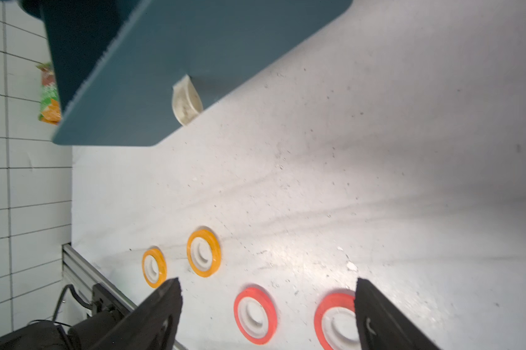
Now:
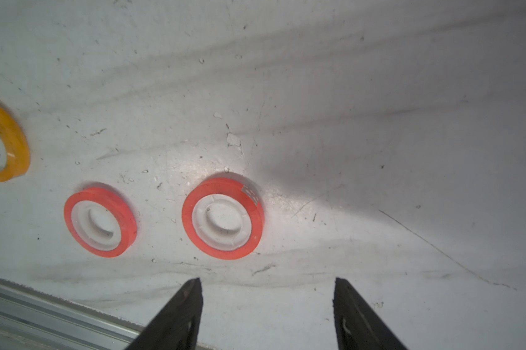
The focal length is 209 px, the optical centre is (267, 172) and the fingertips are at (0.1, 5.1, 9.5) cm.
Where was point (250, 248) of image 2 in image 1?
out of view
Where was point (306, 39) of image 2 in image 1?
[401, 205]
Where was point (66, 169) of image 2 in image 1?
[238, 273]
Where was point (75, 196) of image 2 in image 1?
[242, 293]
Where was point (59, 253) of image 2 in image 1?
[220, 332]
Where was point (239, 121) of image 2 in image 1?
[355, 254]
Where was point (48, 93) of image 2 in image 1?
[238, 228]
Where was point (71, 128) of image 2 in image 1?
[246, 248]
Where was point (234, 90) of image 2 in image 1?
[351, 233]
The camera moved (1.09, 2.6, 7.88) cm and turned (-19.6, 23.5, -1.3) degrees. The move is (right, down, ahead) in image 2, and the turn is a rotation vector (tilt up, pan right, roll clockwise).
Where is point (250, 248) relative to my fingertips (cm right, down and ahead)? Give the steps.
Match in image 1: out of view, so can't triangulate
Estimated depth ≈ 13.7 cm
Right of the camera ≈ -1.1 cm
Down from the camera ≈ 4.7 cm
Offset = (right, down, depth) - fingertips = (-1.1, 4.7, 13.7) - (0.1, 5.1, 9.5) = (-1.2, -0.4, 4.2) cm
Between the fingers? no
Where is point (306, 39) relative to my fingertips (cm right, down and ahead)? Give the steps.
Match in image 1: (401, 205)
Lens distortion: small, but non-square pixels can throw off triangulation
Estimated depth ≈ 10.2 cm
Right of the camera ≈ 1.9 cm
Down from the camera ≈ -6.1 cm
Offset = (right, down, depth) - fingertips = (1.9, -6.1, 10.2) - (0.1, 5.1, 9.5) = (1.8, -11.2, 0.7) cm
Between the fingers? no
